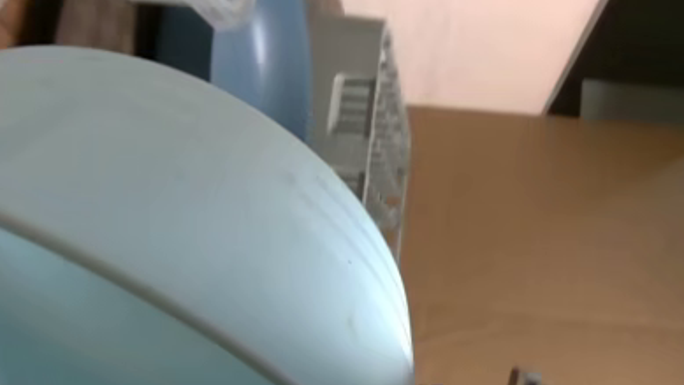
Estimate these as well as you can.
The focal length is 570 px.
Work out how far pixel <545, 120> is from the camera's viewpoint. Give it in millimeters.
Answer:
1172 mm
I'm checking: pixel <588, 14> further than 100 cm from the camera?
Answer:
No
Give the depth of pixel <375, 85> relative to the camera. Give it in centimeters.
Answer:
57.0 cm
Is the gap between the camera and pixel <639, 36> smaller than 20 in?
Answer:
No
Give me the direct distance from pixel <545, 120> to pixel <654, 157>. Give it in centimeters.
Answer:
23.5 cm
